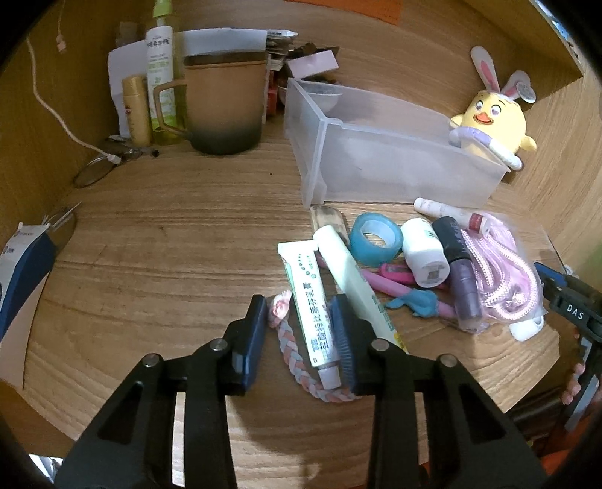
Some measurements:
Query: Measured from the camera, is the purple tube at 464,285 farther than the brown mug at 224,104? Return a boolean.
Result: False
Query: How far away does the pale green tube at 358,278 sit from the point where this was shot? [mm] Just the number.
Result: 126
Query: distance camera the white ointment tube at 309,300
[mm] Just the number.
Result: 121
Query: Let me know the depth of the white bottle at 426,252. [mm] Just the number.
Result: 134
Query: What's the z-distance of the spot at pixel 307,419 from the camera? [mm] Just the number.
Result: 91
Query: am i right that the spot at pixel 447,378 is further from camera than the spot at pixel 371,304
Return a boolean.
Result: False
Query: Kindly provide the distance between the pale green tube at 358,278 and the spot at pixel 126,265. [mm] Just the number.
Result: 159
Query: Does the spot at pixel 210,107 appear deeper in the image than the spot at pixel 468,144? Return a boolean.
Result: False
